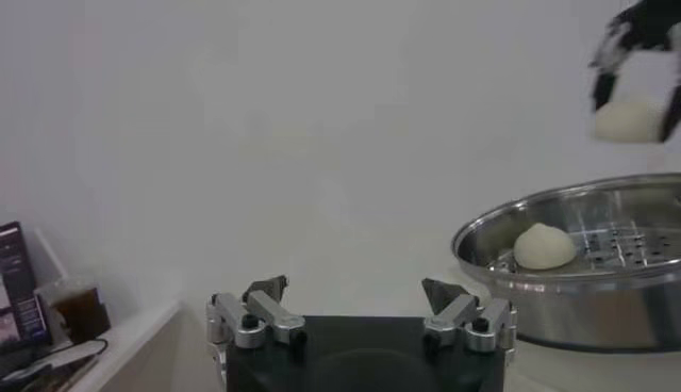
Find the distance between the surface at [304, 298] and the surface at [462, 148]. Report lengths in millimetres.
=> 425 mm
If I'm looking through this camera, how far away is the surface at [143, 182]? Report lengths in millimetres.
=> 676 mm
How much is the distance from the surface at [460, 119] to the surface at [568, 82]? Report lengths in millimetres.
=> 206 mm
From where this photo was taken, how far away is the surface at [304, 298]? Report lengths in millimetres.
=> 707 mm
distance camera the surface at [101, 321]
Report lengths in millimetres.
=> 661 mm
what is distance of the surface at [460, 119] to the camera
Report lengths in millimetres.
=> 650 mm
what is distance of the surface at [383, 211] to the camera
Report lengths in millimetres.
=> 678 mm
